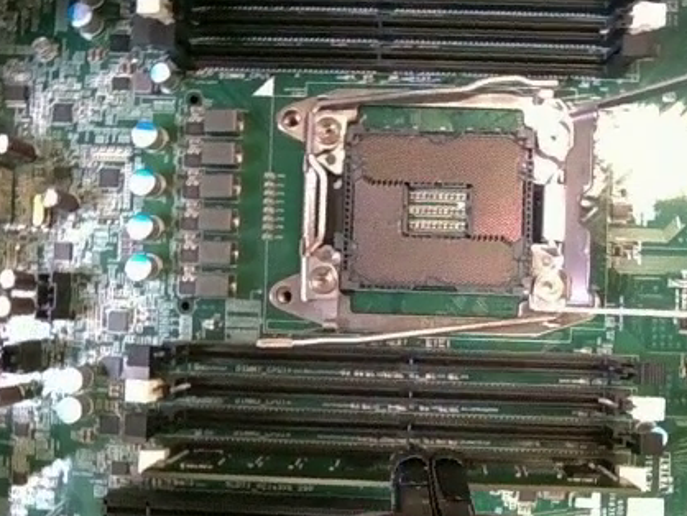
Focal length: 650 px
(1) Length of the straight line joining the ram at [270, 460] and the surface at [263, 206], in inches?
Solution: 3.1 in
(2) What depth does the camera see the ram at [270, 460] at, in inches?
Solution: 7.7 in
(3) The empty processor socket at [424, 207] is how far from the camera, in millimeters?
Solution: 203 mm
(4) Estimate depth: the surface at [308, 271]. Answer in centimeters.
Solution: 20.2 cm
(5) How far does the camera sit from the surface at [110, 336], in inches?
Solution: 8.3 in
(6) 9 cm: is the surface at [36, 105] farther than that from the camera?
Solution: yes
